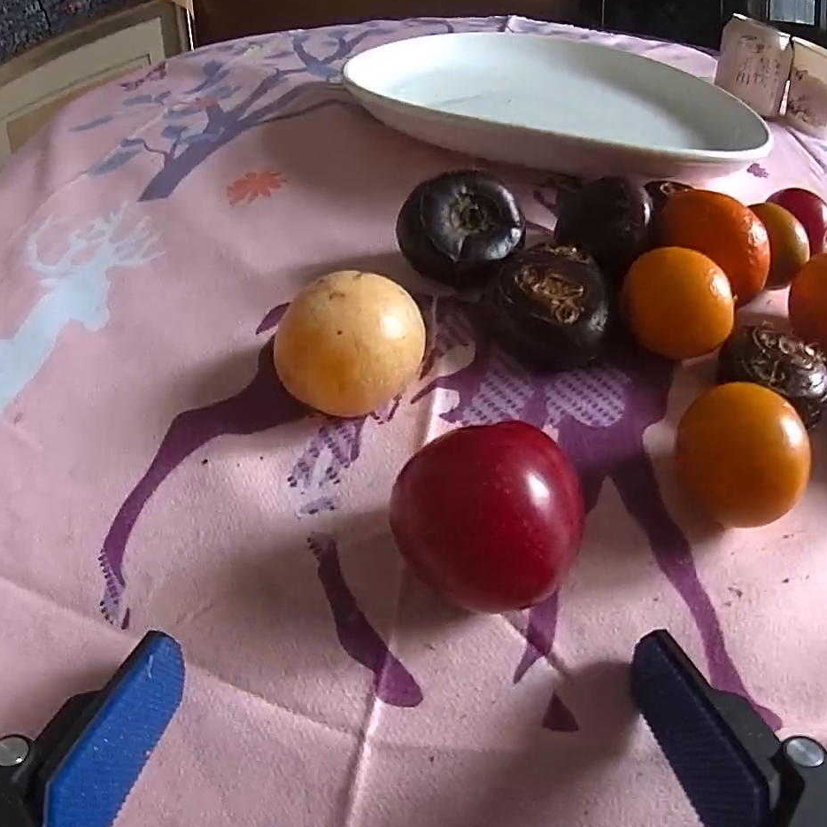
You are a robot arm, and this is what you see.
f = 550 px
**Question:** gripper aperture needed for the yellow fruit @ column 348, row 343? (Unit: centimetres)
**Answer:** 4.2 cm

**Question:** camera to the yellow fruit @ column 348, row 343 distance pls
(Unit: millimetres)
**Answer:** It's 134 mm away.

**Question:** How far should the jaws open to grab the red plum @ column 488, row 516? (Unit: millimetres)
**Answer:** 39 mm wide.

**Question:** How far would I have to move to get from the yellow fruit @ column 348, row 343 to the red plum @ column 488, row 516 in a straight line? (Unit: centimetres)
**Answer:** Looks like 6.2 cm.

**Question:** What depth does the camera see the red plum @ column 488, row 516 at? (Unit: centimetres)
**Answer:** Close to 9.7 cm.

